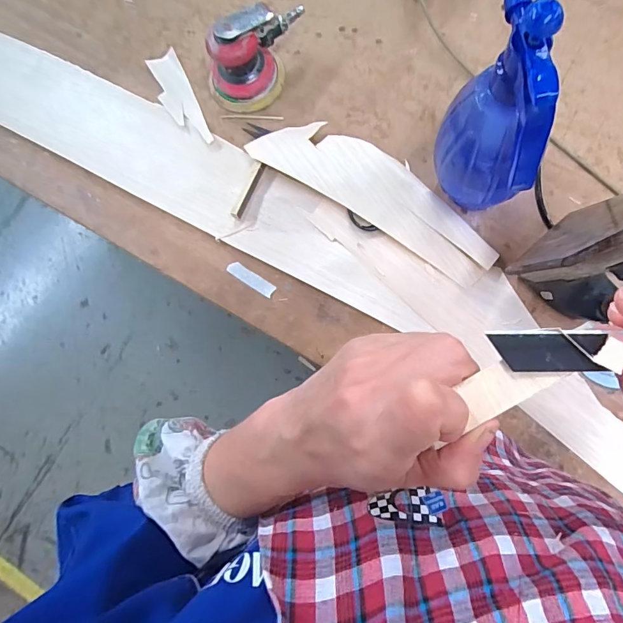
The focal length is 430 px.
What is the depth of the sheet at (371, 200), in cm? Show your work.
Endpoints: (278, 130), (495, 263)
Physical size ≈ 36.0 cm
Size in the image = √((495 − 278)² + (263 − 130)²) = 255 px
Distance from the camera = focal length × physical size / size in the image = 430 × 36.0 / 255 = 60.7 cm
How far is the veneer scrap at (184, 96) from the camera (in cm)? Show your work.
Endpoints: (169, 48), (211, 144)
Physical size ≈ 16.2 cm
Size in the image = √((211 − 169)² + (144 − 48)²) = 105 px
Distance from the camera = focal length × physical size / size in the image = 430 × 16.2 / 105 = 66.3 cm
